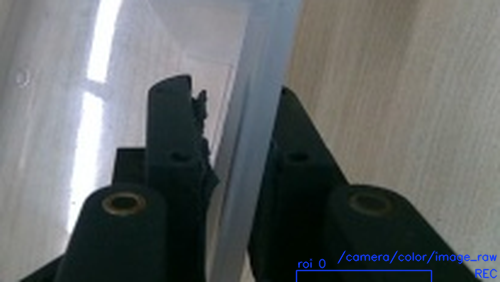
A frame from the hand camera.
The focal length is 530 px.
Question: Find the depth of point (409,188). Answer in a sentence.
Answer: The distance from the camera to point (409,188) is 18.1 cm.

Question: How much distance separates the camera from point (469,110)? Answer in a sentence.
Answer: The image puts point (469,110) at a depth of 18.0 cm.

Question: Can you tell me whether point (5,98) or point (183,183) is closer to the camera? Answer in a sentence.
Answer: In this photo, of point (5,98) and point (183,183), the one closer to the camera is point (183,183).

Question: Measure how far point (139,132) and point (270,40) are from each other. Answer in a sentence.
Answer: The estimated distance from point (270,40) to point (139,132) is 10.2 cm.

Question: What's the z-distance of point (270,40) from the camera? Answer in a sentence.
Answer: Looking through the camera, point (270,40) is about 7.9 cm away.

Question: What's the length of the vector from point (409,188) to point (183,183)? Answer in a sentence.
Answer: The direct distance between point (409,188) and point (183,183) works out to 12.0 cm.

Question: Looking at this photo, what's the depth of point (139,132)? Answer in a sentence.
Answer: Along the camera's viewing axis, point (139,132) is 17.2 cm out.

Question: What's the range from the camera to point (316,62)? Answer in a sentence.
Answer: In camera coordinates, point (316,62) has a depth of 17.6 cm.

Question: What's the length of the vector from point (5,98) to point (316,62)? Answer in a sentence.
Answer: The actual distance between point (5,98) and point (316,62) is close to 10.4 cm.

